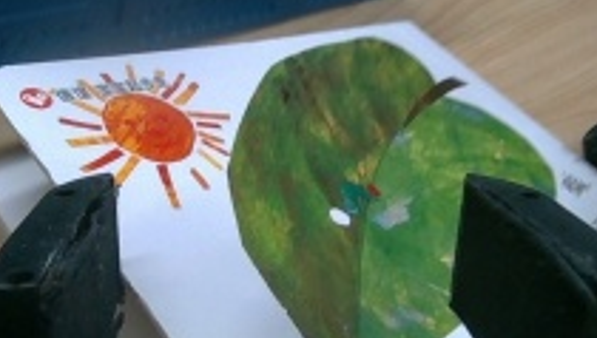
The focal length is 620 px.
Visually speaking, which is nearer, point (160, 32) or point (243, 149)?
point (243, 149)

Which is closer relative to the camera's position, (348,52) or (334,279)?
(334,279)

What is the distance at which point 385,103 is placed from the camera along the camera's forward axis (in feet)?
0.65

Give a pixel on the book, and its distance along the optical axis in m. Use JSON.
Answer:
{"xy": [308, 197], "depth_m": 0.155}

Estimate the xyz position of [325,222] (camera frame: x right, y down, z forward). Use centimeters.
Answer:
(0.6, 1.3, 15.1)

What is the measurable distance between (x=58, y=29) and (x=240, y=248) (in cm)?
9.4

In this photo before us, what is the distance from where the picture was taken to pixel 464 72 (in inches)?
9.54

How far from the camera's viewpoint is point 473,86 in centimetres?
23.4

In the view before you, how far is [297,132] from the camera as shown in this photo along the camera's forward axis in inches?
6.72

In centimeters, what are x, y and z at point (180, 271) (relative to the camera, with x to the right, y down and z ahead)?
(-2.2, 1.9, 11.2)

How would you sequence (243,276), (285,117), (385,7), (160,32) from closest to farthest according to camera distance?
(243,276) → (285,117) → (160,32) → (385,7)

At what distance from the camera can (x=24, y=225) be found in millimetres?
78

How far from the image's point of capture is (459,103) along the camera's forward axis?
21.8 centimetres

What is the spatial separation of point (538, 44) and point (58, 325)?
0.993 ft

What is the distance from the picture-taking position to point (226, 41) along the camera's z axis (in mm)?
234

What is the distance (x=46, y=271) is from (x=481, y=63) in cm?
25.2

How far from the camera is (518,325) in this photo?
83 mm

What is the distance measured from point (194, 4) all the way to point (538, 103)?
15.7cm
